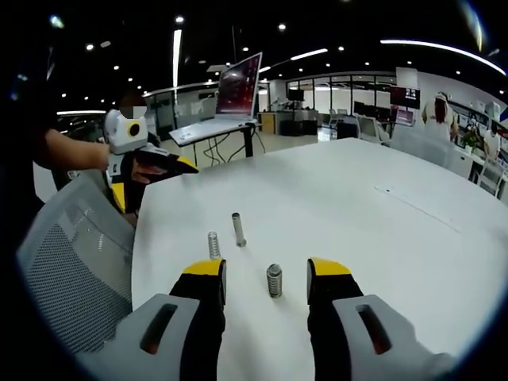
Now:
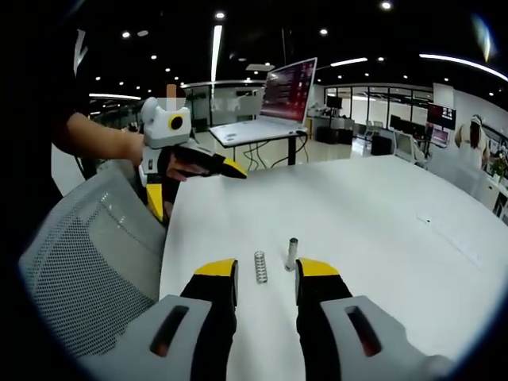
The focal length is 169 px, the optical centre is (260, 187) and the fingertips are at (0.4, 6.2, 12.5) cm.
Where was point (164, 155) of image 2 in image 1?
[127, 160]
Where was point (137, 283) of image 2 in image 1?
[112, 279]
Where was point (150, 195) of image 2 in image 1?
[115, 194]
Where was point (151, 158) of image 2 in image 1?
[115, 163]
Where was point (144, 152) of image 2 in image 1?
[109, 158]
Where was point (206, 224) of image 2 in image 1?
[170, 218]
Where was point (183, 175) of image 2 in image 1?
[146, 178]
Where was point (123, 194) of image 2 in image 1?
[94, 199]
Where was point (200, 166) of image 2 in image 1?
[159, 167]
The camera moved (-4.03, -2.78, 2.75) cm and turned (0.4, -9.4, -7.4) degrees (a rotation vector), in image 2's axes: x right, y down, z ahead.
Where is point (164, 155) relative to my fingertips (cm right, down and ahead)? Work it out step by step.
In image 1: (127, 160)
Lens distortion: too large to triangulate
Depth ≈ 23.3 cm
Right of the camera ≈ -15.2 cm
Down from the camera ≈ -5.0 cm
Offset = (right, down, depth) − fingertips = (-15.2, -5.0, 23.3) − (0.4, 6.2, 12.5) = (-15.6, -11.2, 10.8) cm
If I closed now, would that point be between the fingertips? no
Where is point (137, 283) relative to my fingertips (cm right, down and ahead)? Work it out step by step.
In image 1: (112, 279)
Lens distortion: too large to triangulate
Depth ≈ 16.9 cm
Right of the camera ≈ -18.2 cm
Down from the camera ≈ 14.2 cm
Offset = (right, down, depth) − fingertips = (-18.2, 14.2, 16.9) − (0.4, 6.2, 12.5) = (-18.6, 8.0, 4.4) cm
If I closed now, would that point be between the fingertips? no
